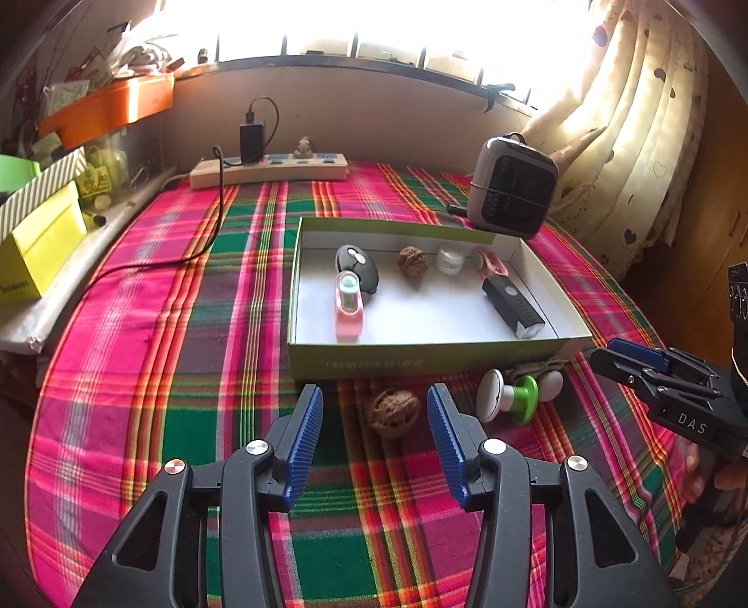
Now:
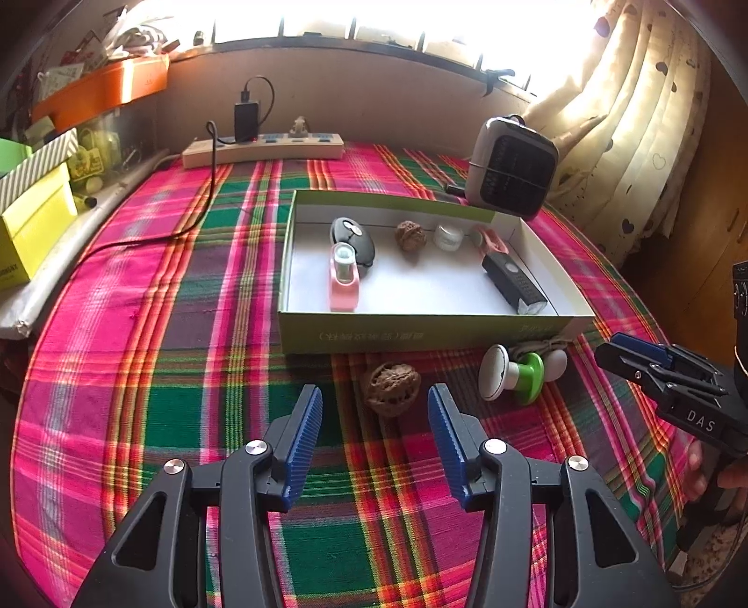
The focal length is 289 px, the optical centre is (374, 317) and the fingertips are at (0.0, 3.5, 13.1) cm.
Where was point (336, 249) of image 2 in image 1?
[341, 278]
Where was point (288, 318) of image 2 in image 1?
[296, 347]
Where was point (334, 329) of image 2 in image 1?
[339, 357]
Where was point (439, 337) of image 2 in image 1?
[438, 363]
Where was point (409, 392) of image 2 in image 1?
[409, 416]
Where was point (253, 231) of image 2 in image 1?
[261, 257]
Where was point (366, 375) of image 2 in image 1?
[369, 400]
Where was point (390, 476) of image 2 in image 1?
[391, 492]
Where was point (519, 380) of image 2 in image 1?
[514, 402]
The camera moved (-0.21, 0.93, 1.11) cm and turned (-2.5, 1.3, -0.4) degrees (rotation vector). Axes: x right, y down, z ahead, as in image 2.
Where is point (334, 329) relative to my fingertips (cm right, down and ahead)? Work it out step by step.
In image 1: (339, 357)
Lens distortion: too large to triangulate
Depth ≈ 14.7 cm
Right of the camera = (x − centre x) × depth / focal length = (334 − 374) × 14.7 / 289 = -2.0 cm
Down from the camera = (y − centre y) × depth / focal length = (329 − 317) × 14.7 / 289 = 0.6 cm
From the fingertips = (right, down, depth) − fingertips = (-2.0, 0.6, 14.7) − (0.0, 3.5, 13.1) = (-2.0, -2.9, 1.6) cm
Would closing now pinch that exact spot? no
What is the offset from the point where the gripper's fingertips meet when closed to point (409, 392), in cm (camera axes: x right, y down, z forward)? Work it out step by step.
In image 1: (409, 416)
Lens distortion: too large to triangulate
Depth ≈ 13.7 cm
Right of the camera ≈ 1.7 cm
Down from the camera ≈ 3.7 cm
From the fingertips = (right, down, depth) − fingertips = (1.7, 3.7, 13.7) − (0.0, 3.5, 13.1) = (1.7, 0.2, 0.6) cm
Would closing now pinch that exact spot? maybe
